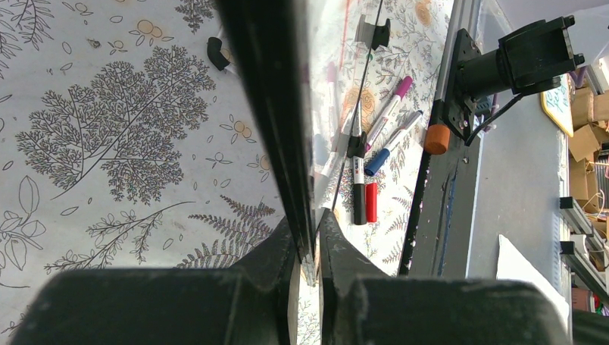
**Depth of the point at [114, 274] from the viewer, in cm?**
3.5

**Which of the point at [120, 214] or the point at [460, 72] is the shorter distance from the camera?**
point at [120, 214]

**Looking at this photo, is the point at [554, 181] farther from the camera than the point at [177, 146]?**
Yes.

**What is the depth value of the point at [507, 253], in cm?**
52.3

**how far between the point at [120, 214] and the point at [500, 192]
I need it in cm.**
56.4

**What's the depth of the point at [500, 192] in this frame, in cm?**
54.5

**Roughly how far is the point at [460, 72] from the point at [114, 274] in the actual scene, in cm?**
55.2

